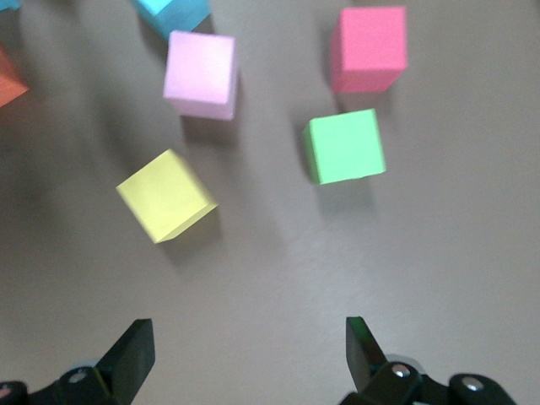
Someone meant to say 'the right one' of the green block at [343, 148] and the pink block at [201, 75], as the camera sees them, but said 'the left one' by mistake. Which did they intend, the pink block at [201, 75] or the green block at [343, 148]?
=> the green block
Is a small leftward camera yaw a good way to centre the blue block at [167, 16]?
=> yes
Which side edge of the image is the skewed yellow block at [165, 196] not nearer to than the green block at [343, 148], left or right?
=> right
